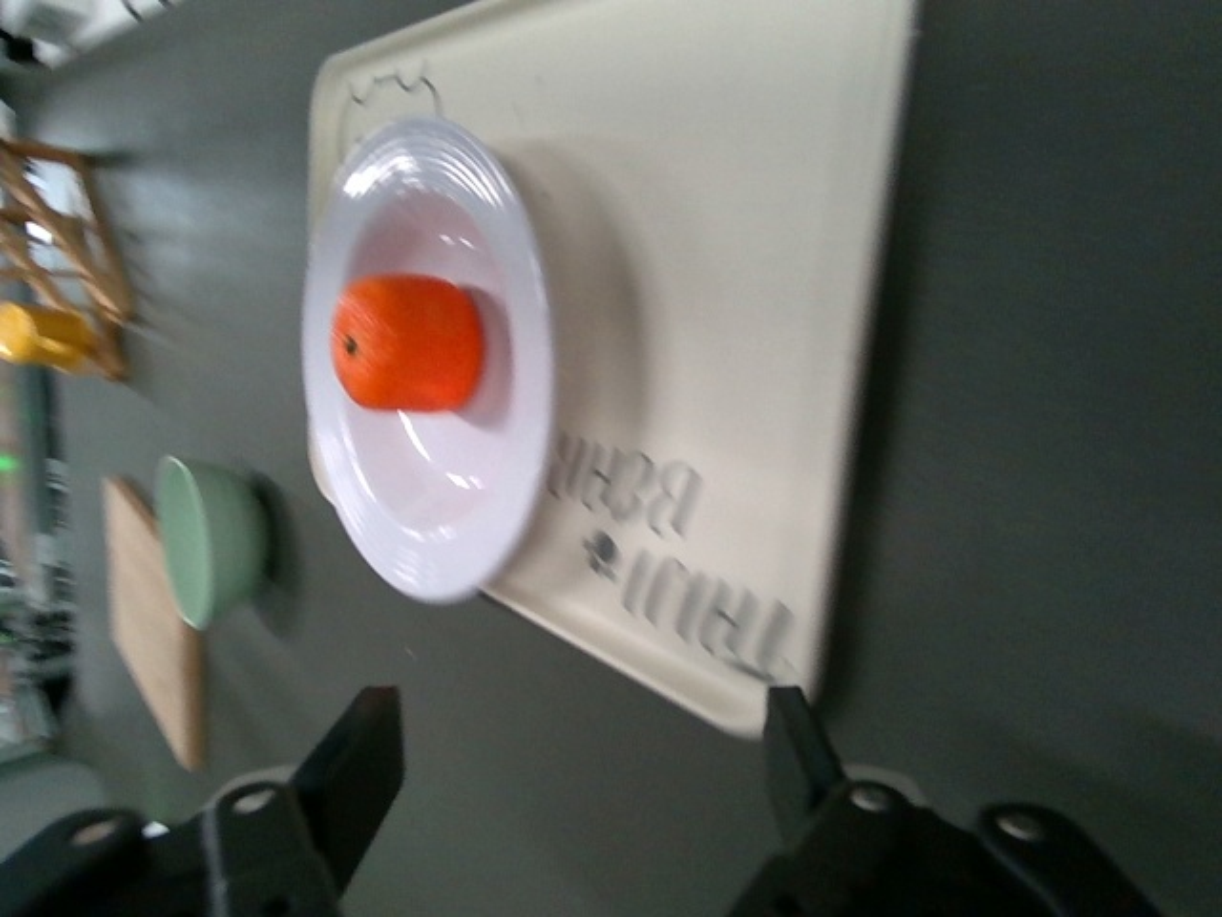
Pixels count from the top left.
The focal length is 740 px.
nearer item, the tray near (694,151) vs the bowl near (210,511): The tray.
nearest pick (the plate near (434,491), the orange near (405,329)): The orange.
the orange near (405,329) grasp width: 2.7 inches.
